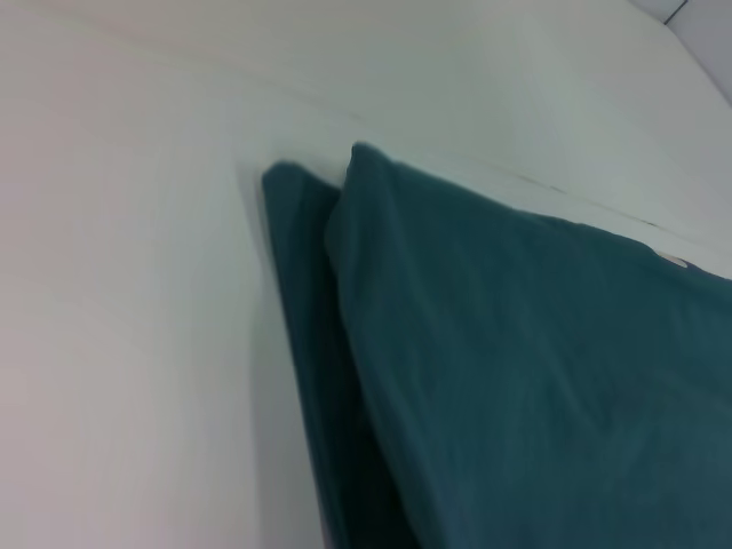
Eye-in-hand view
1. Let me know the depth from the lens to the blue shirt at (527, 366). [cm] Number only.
35.3
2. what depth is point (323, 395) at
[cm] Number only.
27.4
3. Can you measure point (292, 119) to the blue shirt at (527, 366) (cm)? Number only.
18.1
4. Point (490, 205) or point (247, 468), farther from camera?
point (490, 205)
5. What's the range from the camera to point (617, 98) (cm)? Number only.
74.9
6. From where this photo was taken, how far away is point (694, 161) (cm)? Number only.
77.0
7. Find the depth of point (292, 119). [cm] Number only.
38.0
